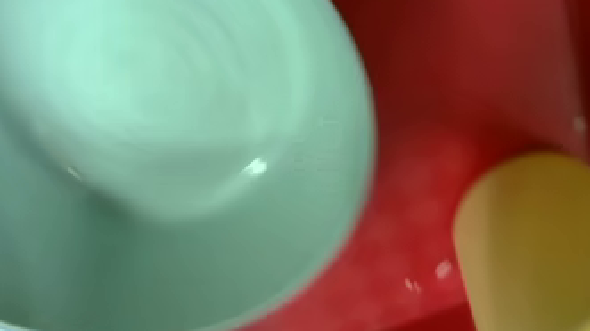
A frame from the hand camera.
in the picture how much farther away the spot at pixel (380, 201) is than the spot at pixel (323, 84)
[mm] Tell me briefly. -> That's about 31 mm.
am i right that the spot at pixel (401, 274) is further from camera than the spot at pixel (148, 305) -> Yes.
Can you tell how far the spot at pixel (123, 148) is from the camera? [mm] Tell me briefly. -> Approximately 187 mm.
What's the camera's distance to the spot at pixel (348, 262)? [mm] Tell me briefly. -> Somewhere near 216 mm.
What is the Euclidean distance between the spot at pixel (148, 305) and the spot at pixel (323, 84)? [mm] Tell me briefly. -> About 81 mm, straight-line.
Tell me how far into the scene the spot at pixel (321, 324) sits, measured from the camera. [mm] Tell me briefly. -> Roughly 231 mm.
